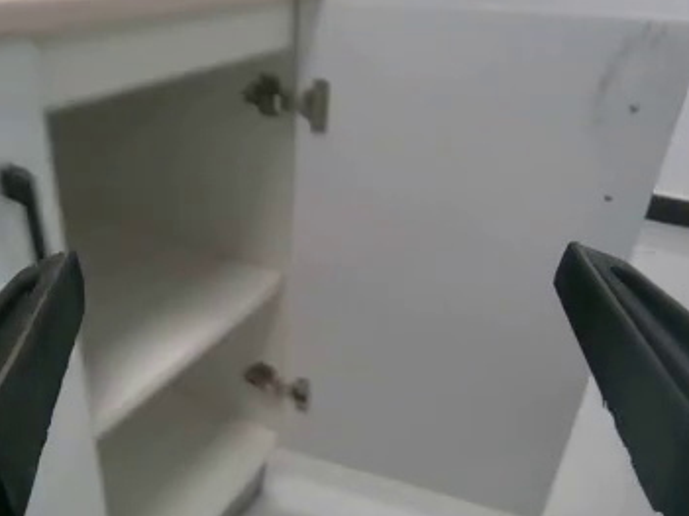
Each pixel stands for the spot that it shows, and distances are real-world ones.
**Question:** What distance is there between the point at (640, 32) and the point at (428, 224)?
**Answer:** 27.8 centimeters

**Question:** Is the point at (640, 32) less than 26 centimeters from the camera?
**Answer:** no

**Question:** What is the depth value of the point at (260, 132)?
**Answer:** 77.8 centimeters

